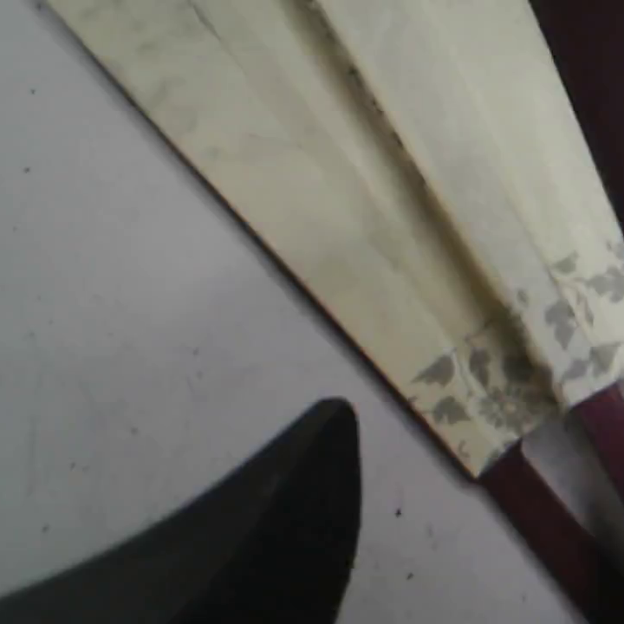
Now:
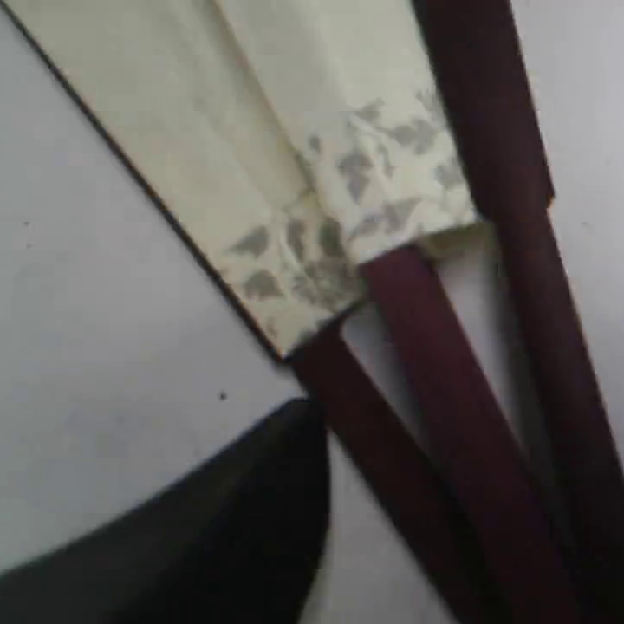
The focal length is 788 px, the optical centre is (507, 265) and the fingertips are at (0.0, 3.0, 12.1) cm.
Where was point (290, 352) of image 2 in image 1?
[482, 473]
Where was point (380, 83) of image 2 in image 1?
[573, 237]
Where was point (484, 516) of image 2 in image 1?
out of view
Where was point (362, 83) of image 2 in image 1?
[558, 238]
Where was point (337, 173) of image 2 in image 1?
[545, 323]
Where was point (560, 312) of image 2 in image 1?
out of view
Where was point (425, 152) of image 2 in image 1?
[621, 298]
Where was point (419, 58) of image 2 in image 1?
[605, 210]
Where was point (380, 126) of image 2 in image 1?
[578, 277]
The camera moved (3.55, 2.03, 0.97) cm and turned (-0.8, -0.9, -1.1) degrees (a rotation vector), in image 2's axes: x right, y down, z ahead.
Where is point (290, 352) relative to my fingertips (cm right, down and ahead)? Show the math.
Same point in image 1: (482, 473)
Lens distortion: small
With the camera's turn undone = (482, 473) rotated by (0.8, 0.9, 1.1) degrees = (491, 461)
Shift in x = 491 - 290 = 201 px
Pixels from centre = 491 - 507 = -16 px
Depth = (focal length * move right - pixels from centre * move ahead) / shift = (788 * 3.55 - (-16) * 0.97) / 201 = (2797.4 - (-15.52)) / 201 = 2812.92 / 201 = 14.0 cm
Right of the camera = (x - centre x) * depth / focal length = (290 - 507) * 14.0 / 788 = -3.9 cm
Down from the camera = (y - centre y) * depth / focal length = (352 - 265) * 14.0 / 788 = 1.5 cm
From the fingertips = (right, down, depth) - fingertips = (-3.9, 1.5, 14.0) - (0.0, 3.0, 12.1) = (-3.9, -1.5, 1.9) cm
Would the fingertips close on that exact spot? no
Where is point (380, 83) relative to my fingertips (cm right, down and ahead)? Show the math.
Same point in image 1: (573, 237)
Lens distortion: small
With the camera's turn undone = (573, 237) rotated by (0.8, 0.9, 1.1) degrees = (586, 227)
Shift in x = 586 - 380 = 206 px
Pixels from centre = 586 - 507 = 79 px
Depth = (focal length * move right - pixels from centre * move ahead) / shift = (788 * 3.55 - 79 * 0.97) / 206 = (2797.4 - 76.63) / 206 = 2720.77 / 206 = 13.2 cm
Right of the camera = (x - centre x) * depth / focal length = (380 - 507) * 13.2 / 788 = -2.1 cm
Down from the camera = (y - centre y) * depth / focal length = (83 - 265) * 13.2 / 788 = -3.0 cm
From the fingertips = (right, down, depth) - fingertips = (-2.1, -3.0, 13.2) - (0.0, 3.0, 12.1) = (-2.1, -6.0, 1.1) cm
Would the fingertips close on that exact spot? no
